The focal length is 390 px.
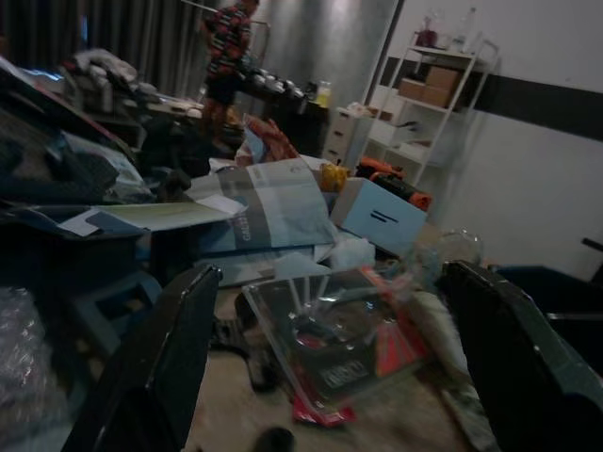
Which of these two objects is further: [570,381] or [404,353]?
[404,353]

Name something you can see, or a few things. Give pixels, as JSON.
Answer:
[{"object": "person", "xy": [225, 39]}]

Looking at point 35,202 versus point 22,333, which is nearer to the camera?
point 22,333

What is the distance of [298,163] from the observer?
0.470 m

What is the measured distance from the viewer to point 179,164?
0.473m

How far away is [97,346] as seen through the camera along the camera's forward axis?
197 millimetres

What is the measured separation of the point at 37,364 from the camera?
169 millimetres

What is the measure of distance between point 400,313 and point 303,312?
0.092m

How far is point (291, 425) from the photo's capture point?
221mm

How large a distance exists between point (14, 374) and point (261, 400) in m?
0.126

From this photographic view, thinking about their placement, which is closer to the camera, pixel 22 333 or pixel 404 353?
pixel 22 333

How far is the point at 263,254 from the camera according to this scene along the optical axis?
37.9 cm

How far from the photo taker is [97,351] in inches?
7.74

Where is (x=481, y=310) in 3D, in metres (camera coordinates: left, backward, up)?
(-0.041, -0.088, -0.019)

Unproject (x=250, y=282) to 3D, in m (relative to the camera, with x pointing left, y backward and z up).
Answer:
(0.048, -0.337, -0.049)

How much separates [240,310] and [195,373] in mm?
221

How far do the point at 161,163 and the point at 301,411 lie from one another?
35.1 cm

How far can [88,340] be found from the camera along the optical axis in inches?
7.84
